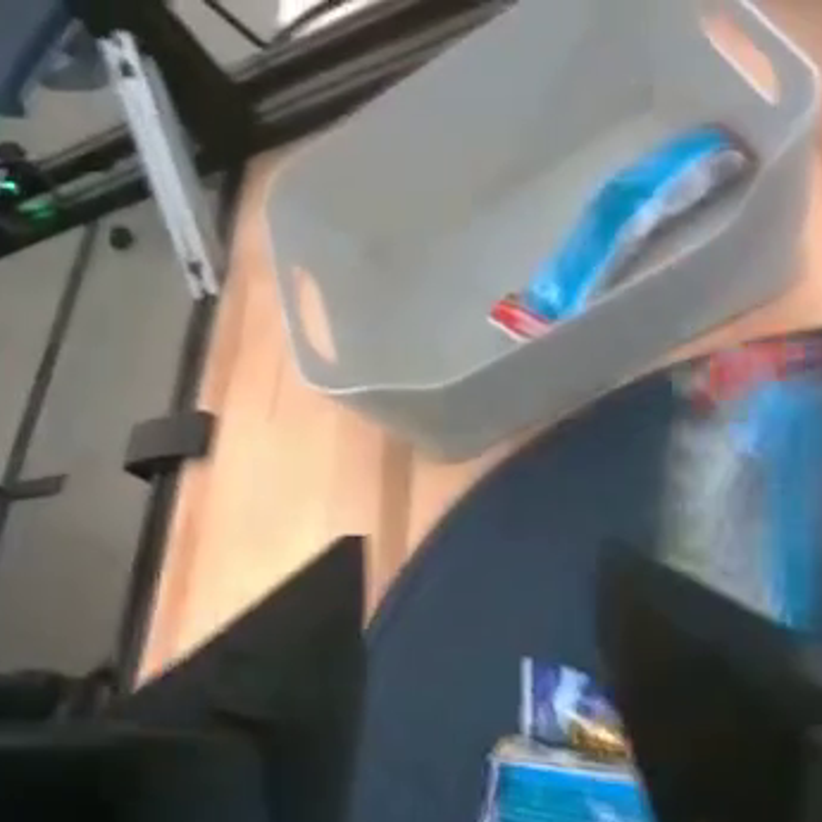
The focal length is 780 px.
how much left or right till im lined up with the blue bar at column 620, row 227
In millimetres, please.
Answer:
Right: 76 millimetres
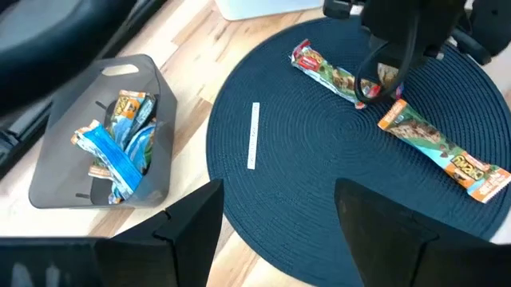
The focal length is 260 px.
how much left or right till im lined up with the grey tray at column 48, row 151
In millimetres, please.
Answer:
Left: 270 millimetres
